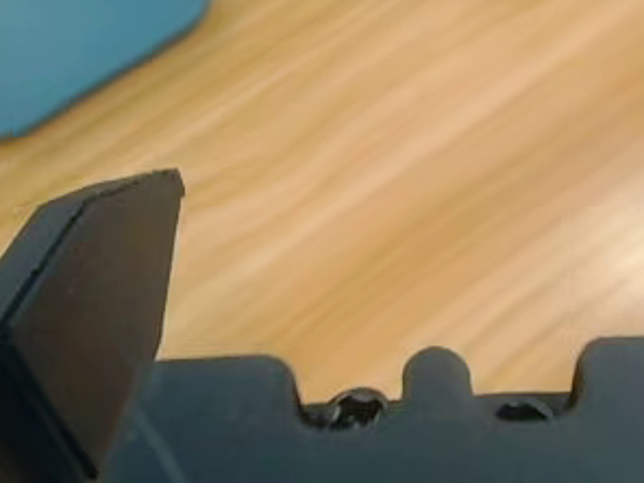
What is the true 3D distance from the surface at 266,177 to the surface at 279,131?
2.8cm
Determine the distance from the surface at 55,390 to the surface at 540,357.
27.3cm
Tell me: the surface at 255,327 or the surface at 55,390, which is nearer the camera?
the surface at 55,390
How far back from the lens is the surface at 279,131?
37.3cm
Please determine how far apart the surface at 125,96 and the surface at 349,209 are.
14.8cm
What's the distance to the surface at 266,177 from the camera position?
36.8cm
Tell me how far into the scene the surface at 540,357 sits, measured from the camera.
31.8cm
